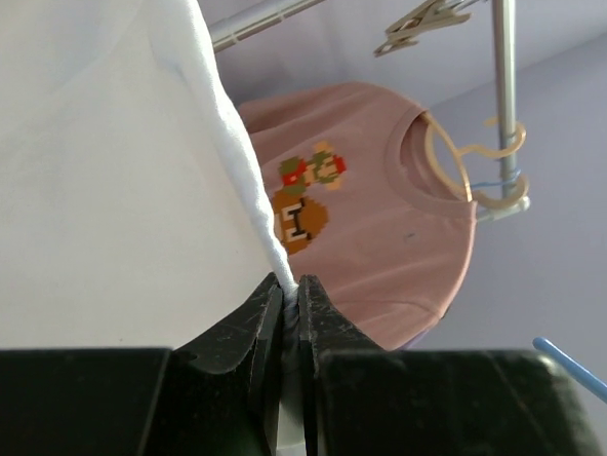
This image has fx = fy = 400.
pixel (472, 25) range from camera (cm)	72
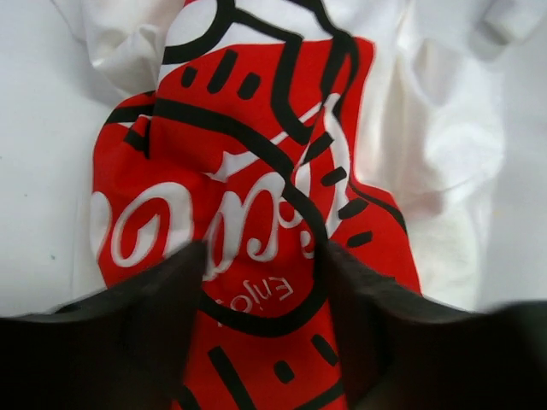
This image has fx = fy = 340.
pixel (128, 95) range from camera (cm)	18
